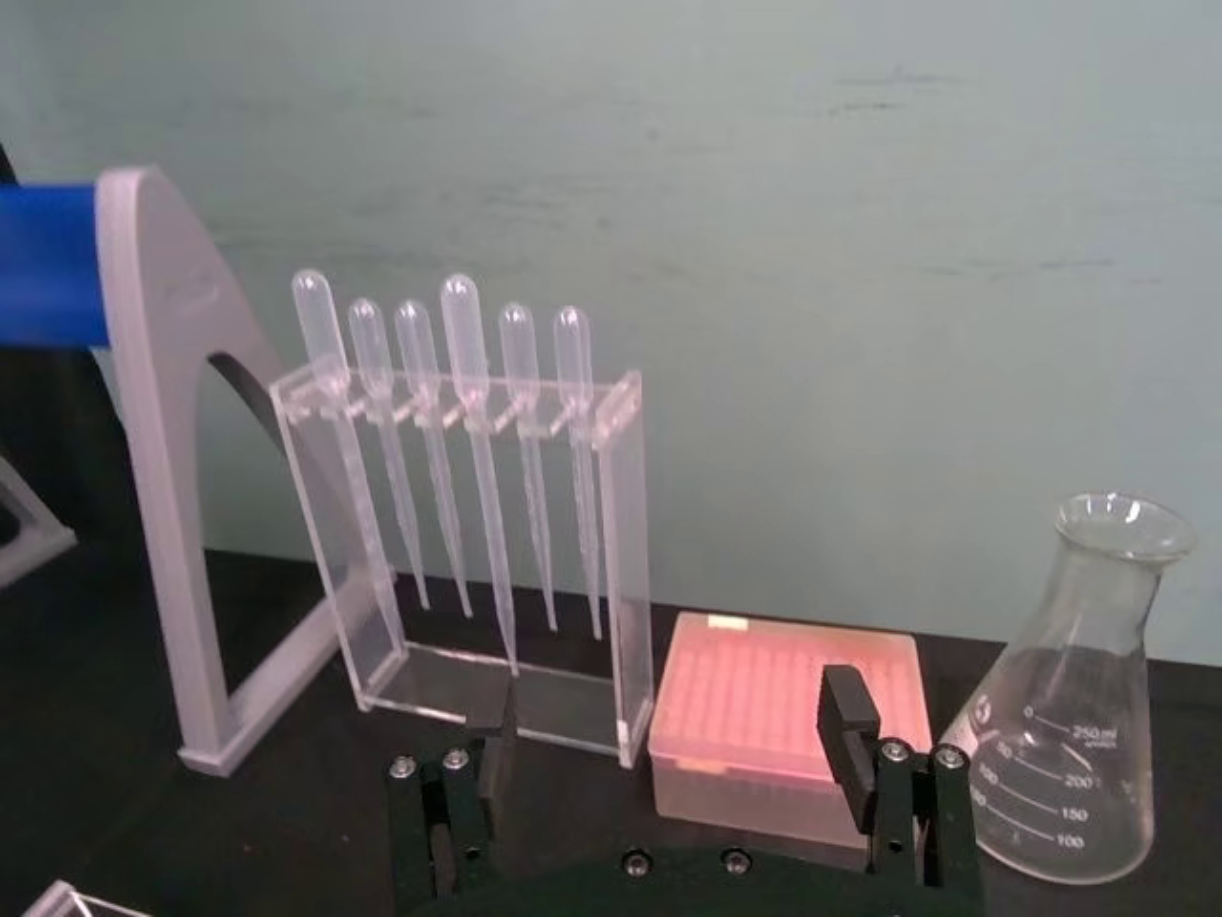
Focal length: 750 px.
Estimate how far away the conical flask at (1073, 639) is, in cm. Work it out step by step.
Actual span ≈ 15.6 cm
Endpoints: (1043, 879), (1093, 493)
Span in pixels = √((1093 − 1043)² + (879 − 493)²) = 389 px
Depth = focal length × actual span ÷ span in pixels = 750 × 15.6 ÷ 389 = 30.1 cm
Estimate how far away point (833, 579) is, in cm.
79.3
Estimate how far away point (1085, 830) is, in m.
0.287
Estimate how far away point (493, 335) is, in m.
0.739
